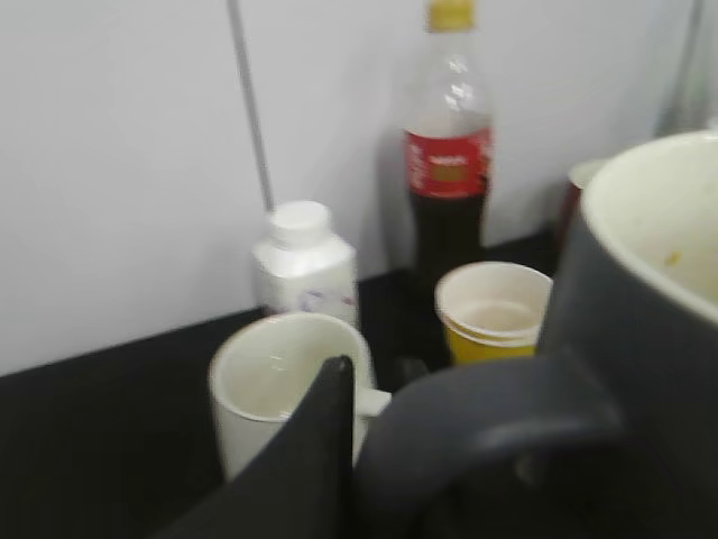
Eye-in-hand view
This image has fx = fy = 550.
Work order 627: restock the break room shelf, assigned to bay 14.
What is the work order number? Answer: 627
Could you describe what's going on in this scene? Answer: Several cups and bottles stand on a black surface in front of a pale wall. A big dark grey cup with a pale interior looms on the right, with a white mug, a white bottle, yellow paper cups and a soda bottle with a red label beyond it. Dark shapes, possibly part of the gripper, reach in from the bottom.
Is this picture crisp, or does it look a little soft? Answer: It looks soft and somewhat blurry overall.
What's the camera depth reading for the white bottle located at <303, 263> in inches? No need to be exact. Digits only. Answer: 17
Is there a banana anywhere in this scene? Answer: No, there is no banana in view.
